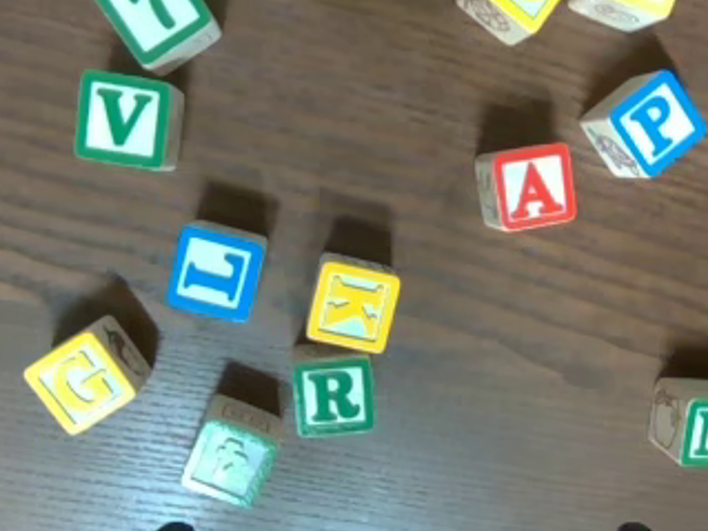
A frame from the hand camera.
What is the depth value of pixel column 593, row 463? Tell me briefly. Along the camera's viewing axis, pixel column 593, row 463 is 31.9 cm out.
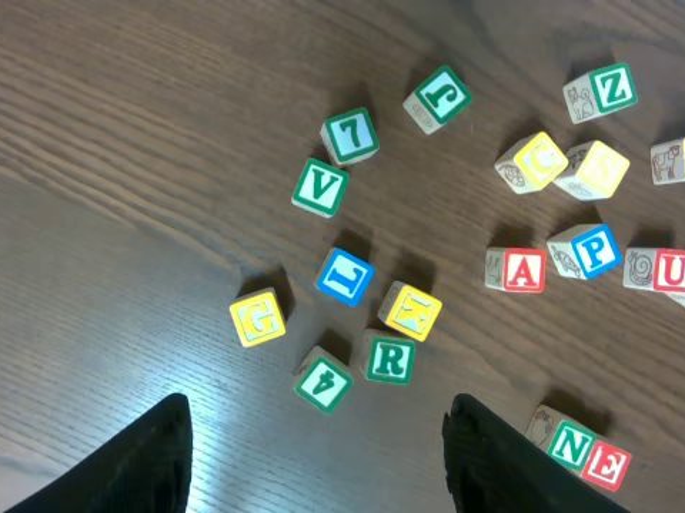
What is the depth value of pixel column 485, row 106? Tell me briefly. Along the camera's viewing axis, pixel column 485, row 106 is 34.7 cm out.
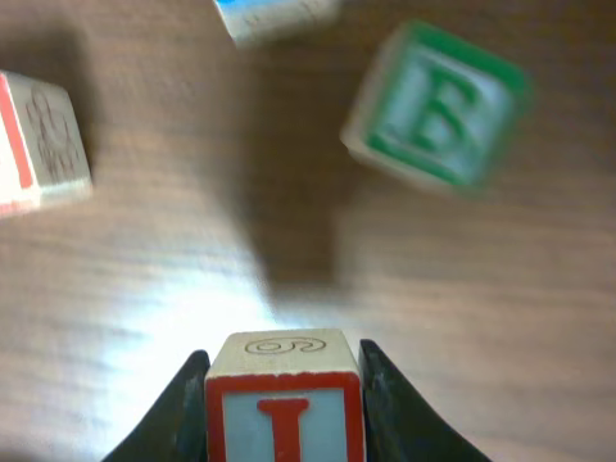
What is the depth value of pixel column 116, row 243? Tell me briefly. Along the camera's viewing axis, pixel column 116, row 243 is 13.1 cm out.
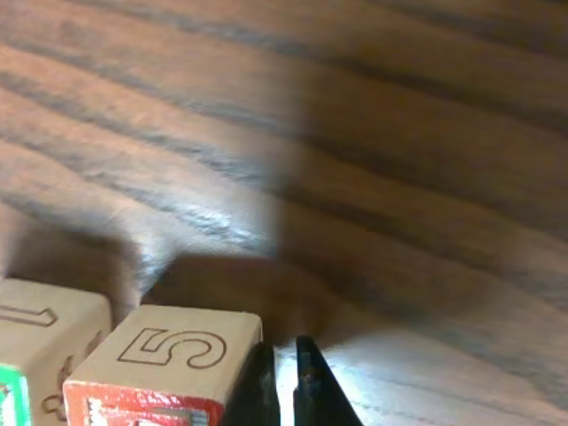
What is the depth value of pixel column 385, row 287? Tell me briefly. Along the camera's viewing axis, pixel column 385, row 287 is 9.6 cm out.
